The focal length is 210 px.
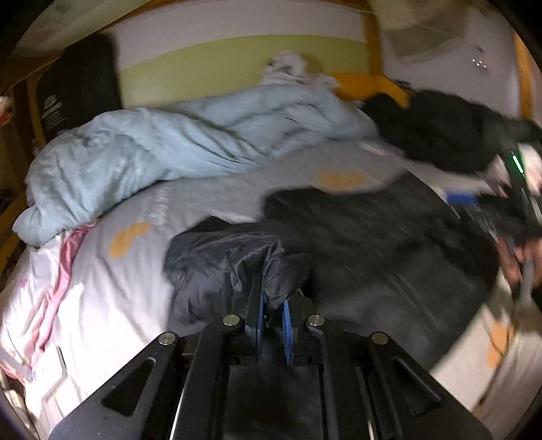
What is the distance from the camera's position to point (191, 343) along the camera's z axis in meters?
0.07

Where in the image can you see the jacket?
(223,261)

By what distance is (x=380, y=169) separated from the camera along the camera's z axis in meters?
0.55

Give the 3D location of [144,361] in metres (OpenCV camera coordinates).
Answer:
(-0.044, 0.048, 0.052)

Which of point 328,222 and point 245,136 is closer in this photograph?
point 328,222

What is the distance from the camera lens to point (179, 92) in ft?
2.51

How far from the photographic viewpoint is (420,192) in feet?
1.08

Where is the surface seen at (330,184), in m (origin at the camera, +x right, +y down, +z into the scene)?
(0.157, -0.107, 0.515)

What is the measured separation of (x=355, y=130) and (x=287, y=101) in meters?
0.30

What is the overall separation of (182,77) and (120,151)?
511 mm

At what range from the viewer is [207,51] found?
688mm

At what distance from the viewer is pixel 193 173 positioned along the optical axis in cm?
62.0

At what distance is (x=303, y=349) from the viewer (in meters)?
0.07

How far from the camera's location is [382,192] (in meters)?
0.36

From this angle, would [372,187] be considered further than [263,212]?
Yes

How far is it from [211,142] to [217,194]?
15.8 centimetres

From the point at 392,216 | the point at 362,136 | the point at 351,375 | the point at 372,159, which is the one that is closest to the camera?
the point at 351,375

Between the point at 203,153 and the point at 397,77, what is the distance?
1.26 metres
